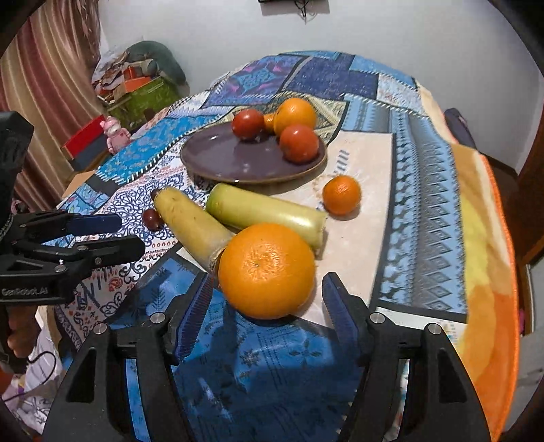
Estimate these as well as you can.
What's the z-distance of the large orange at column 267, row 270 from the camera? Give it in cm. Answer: 11.5 cm.
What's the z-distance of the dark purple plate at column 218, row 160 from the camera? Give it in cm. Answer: 25.9 cm.
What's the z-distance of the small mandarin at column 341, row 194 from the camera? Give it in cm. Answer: 17.4 cm.
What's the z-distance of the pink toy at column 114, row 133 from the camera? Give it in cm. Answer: 73.6 cm.
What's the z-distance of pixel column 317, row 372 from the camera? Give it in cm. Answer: 10.7 cm.
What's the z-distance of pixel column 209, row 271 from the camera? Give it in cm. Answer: 14.8 cm.
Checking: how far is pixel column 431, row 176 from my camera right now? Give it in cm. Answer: 17.2 cm.
